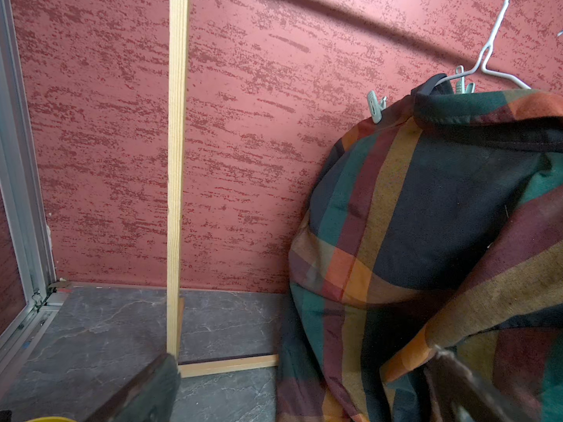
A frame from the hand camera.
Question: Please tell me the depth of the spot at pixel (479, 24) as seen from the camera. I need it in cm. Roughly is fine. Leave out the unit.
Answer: 42

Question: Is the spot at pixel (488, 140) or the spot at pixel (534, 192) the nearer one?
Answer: spot at pixel (534, 192)

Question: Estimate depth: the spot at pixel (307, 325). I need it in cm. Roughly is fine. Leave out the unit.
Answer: 41

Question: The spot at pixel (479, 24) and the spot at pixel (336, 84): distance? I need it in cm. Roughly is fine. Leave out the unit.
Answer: 26

